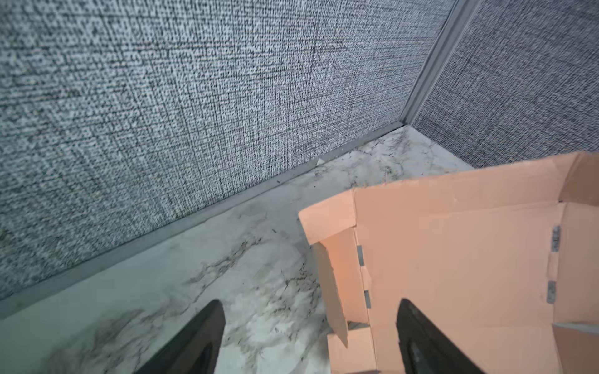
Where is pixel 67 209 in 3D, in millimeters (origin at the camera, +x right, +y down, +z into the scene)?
(-252, 17, 219)

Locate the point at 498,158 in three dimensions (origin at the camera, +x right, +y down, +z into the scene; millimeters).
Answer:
(483, -81, 533)

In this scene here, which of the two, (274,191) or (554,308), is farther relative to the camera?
(274,191)

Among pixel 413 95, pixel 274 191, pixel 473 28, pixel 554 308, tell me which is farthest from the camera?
pixel 413 95

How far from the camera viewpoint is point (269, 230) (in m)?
0.305

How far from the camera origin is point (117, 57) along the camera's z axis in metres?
0.180

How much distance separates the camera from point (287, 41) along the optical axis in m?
0.273

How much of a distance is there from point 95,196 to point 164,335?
15.8 cm

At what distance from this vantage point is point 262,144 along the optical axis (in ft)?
1.132

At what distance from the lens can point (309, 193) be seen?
366 mm

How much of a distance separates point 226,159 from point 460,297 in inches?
12.37

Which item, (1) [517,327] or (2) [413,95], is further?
(2) [413,95]

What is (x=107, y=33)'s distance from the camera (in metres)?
0.169

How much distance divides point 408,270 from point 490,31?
1.901 feet

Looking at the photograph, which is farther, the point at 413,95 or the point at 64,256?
the point at 413,95

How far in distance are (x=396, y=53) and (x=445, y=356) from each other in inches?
20.46

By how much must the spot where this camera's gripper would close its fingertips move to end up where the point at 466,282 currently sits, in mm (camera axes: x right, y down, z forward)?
(132, 20, 80)

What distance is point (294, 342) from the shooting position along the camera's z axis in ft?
0.737

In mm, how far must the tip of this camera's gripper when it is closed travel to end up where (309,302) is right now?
176

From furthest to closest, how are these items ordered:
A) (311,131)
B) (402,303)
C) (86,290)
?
1. (311,131)
2. (86,290)
3. (402,303)

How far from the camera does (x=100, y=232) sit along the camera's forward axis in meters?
0.252

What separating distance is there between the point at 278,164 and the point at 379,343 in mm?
293

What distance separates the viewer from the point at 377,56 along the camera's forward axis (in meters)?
0.409

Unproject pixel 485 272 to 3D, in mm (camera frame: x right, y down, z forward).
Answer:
(143, 61, 169)

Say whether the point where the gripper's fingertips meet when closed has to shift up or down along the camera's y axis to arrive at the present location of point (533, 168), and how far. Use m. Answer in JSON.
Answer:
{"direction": "up", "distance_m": 0.067}

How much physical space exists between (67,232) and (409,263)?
1.168ft

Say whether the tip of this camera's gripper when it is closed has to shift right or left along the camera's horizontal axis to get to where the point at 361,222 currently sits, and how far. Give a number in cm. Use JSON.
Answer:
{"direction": "right", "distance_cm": 4.8}
